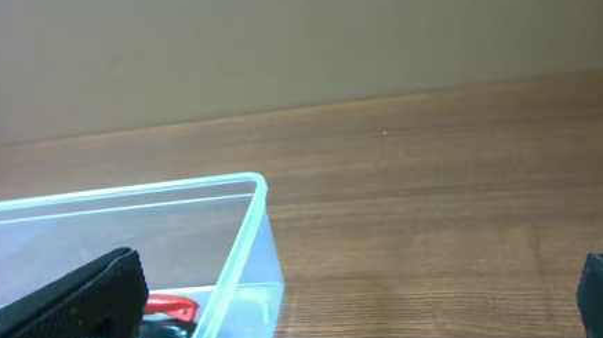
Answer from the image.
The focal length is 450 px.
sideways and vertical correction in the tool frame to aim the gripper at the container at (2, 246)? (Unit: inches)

left by 11.5 in, then down by 7.0 in

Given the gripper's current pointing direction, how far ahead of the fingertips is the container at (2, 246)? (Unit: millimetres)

~205 mm

